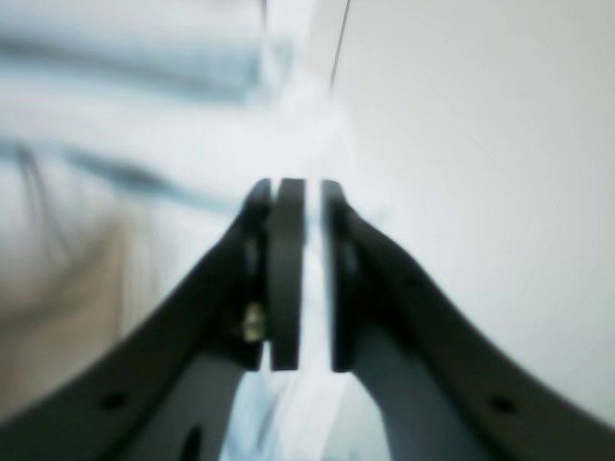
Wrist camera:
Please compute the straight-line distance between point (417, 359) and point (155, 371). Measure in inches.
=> 1.5
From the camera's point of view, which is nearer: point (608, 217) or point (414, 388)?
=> point (414, 388)
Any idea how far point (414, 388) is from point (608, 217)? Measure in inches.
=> 12.0
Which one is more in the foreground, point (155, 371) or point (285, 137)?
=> point (155, 371)
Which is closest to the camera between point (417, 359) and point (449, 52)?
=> point (417, 359)
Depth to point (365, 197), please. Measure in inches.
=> 10.3
